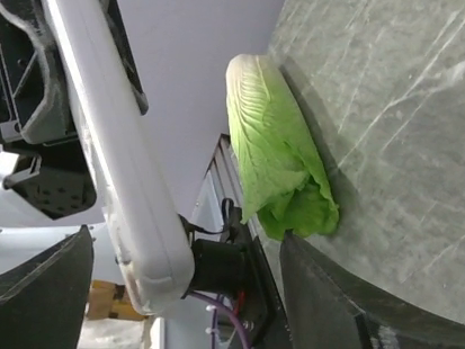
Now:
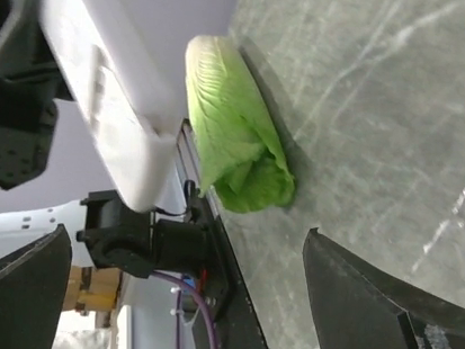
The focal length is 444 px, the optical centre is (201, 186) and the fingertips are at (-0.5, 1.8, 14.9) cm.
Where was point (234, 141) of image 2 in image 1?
[278, 169]
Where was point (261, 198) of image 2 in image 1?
[304, 225]
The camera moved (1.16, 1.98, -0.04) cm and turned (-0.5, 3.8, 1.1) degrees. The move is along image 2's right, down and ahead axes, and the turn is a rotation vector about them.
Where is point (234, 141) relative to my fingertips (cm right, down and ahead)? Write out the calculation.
Match in image 1: (278, 169)
Lens distortion: small
Without the rotation = (278, 169) rotated by (0.5, -3.8, -1.1) degrees = (248, 164)
Disparity in y = 164 - 141 = 23 px
Pixels from centre = 164 - 186 = -22 px
Depth = (focal length × move down - pixels from centre × move ahead) / disparity = (444 × 1.98 - (-22) × (-0.04)) / 23 = (879.12 - 0.88) / 23 = 878.24 / 23 = 38.2 cm
Right of the camera = (x - centre x) × depth / focal length = (234 - 201) × 38.2 / 444 = 2.8 cm
Down from the camera = (y - centre y) × depth / focal length = (141 - 186) × 38.2 / 444 = -3.9 cm
Offset = (right, down, depth) - fingertips = (2.8, -3.9, 38.2) - (-0.5, 1.8, 14.9) = (3.3, -5.7, 23.3) cm
Would the fingertips close on that exact spot? no
